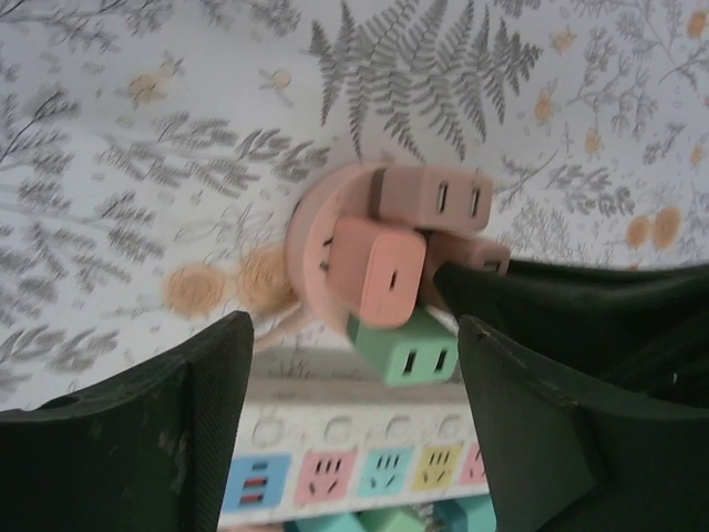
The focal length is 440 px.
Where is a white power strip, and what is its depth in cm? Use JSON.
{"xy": [294, 420], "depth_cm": 23.4}
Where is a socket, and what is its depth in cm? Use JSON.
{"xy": [437, 464], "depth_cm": 29.2}
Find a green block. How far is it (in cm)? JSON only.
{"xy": [414, 354], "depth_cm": 19.9}
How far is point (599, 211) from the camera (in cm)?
34.3
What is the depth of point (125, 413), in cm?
7.0
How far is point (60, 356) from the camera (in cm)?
20.5
